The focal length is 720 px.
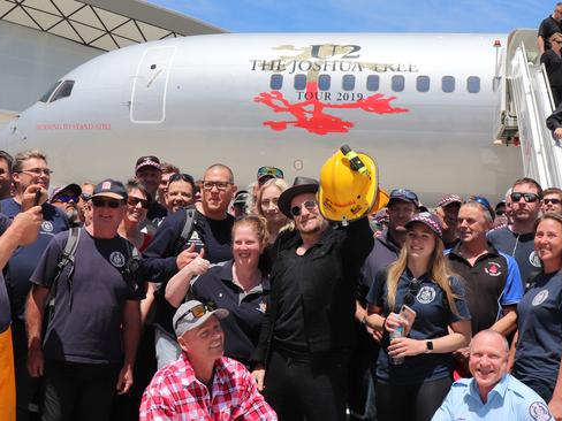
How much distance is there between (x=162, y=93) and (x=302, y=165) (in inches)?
125

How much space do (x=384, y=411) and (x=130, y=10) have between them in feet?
89.1

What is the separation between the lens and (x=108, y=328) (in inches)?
189

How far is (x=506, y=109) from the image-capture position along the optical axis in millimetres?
12135

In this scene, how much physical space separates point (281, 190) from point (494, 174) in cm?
896

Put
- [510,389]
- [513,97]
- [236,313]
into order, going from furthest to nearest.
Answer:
[513,97] → [236,313] → [510,389]

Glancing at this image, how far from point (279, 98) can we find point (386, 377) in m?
9.94

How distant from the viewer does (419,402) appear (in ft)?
14.0

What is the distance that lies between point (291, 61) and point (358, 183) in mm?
10735

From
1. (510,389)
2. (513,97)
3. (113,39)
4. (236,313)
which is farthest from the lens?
(113,39)

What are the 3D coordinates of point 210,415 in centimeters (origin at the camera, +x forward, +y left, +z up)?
(372, 36, -106)

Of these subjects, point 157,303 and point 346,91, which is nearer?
point 157,303

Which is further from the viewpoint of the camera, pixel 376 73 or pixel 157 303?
pixel 376 73

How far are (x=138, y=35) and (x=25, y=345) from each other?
27.5m

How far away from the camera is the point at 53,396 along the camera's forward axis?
4.69m

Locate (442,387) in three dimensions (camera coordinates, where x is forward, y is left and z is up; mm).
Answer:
(4284, -966, -1056)

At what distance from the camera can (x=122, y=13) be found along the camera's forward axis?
29090 millimetres

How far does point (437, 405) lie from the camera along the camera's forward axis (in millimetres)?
4219

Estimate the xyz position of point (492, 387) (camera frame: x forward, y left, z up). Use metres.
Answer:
(3.85, -1.14, -0.95)

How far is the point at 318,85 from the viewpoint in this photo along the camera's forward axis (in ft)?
44.8

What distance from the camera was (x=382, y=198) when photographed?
4.20 meters

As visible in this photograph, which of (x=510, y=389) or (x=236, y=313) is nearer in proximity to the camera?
(x=510, y=389)

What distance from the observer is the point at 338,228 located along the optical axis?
13.4 feet
